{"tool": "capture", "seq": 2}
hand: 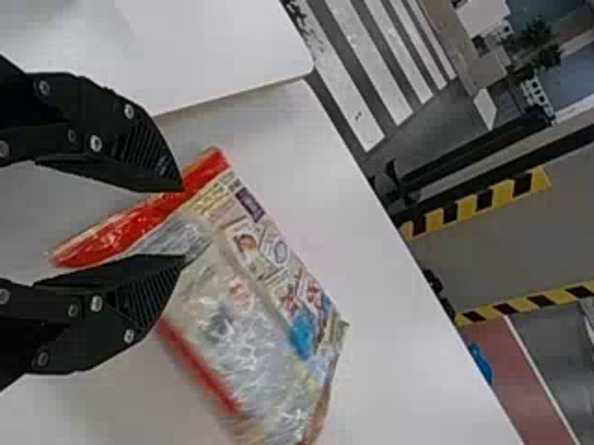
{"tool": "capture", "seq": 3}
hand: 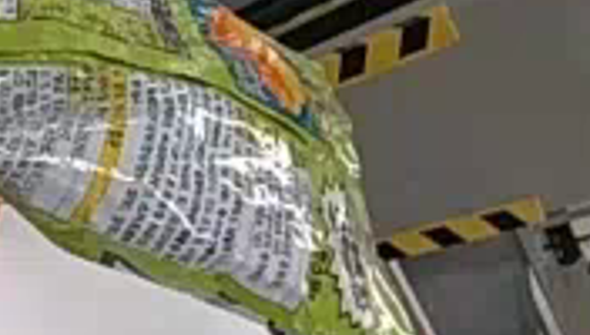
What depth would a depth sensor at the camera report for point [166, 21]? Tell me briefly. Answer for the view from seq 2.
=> Measured from the camera, point [166, 21] is 0.36 m away.
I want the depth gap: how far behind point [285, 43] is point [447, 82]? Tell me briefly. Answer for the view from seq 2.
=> Point [447, 82] sits deeper in the scene than point [285, 43], by 4.48 m.
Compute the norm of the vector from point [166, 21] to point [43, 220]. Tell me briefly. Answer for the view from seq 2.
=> Measured point to point, point [166, 21] and point [43, 220] are 0.21 m apart.
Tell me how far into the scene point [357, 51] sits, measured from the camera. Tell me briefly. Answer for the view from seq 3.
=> The z-distance from the camera to point [357, 51] is 2.19 m.
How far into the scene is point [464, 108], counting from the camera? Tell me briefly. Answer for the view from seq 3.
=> Seen from the camera, point [464, 108] lies at a depth of 2.19 m.
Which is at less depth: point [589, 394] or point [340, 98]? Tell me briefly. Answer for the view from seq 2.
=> Between point [589, 394] and point [340, 98], the lens is nearest to point [340, 98].
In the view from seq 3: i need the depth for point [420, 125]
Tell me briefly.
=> Point [420, 125] appears at a camera distance of 2.24 m.
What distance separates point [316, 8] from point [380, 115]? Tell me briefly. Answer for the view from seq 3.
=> Between point [316, 8] and point [380, 115], the distance is 0.37 m.
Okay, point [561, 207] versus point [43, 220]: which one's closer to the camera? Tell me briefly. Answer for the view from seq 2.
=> Comparing point [561, 207] with point [43, 220], the nearer to the camera is point [43, 220].
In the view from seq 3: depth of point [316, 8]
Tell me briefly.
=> The depth of point [316, 8] is 2.16 m.
